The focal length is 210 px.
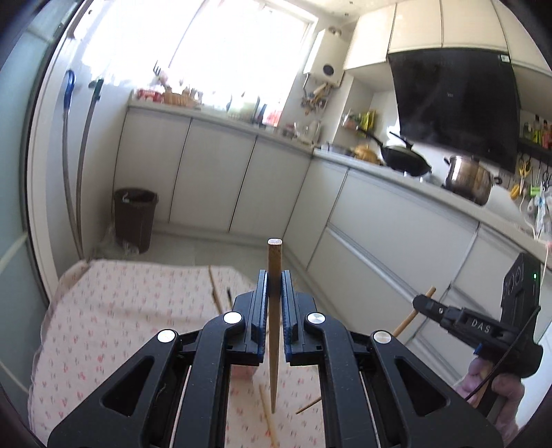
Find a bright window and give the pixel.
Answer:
(237, 49)

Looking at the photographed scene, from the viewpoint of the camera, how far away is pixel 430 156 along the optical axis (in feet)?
3.582

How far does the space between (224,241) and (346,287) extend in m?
0.861

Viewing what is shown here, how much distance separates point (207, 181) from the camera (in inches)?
47.55

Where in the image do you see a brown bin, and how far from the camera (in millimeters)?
(135, 218), 865 millimeters

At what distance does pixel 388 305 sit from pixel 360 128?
86.2 centimetres

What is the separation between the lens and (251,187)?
1325mm

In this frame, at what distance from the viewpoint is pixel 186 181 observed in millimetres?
1160

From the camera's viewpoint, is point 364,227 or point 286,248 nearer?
point 364,227

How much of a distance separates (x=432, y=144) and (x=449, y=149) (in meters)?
0.138

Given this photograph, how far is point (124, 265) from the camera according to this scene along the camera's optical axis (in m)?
0.514

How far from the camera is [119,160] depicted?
94.1 cm

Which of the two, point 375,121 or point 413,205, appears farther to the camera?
point 375,121

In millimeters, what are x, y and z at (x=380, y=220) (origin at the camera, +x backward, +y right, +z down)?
(-834, 447, -21)

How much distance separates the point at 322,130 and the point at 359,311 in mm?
1553

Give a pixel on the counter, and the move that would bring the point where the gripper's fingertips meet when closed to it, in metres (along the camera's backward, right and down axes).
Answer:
(113, 310), offset (-0.231, -0.382, 0.165)

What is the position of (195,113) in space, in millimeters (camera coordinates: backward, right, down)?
(-1000, -447, -620)

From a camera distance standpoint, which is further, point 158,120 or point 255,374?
point 158,120

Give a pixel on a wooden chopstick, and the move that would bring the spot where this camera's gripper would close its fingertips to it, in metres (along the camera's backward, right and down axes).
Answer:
(274, 310), offset (0.016, -0.001, 0.014)

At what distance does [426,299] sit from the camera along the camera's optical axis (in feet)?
0.593

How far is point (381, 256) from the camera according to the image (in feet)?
2.645
